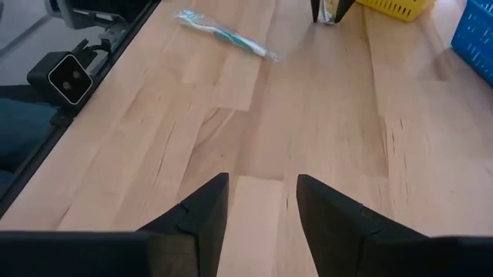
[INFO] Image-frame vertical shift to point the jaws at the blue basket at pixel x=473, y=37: up
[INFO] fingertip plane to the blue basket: 21.3 centimetres
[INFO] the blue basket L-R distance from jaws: right: 25.1 centimetres
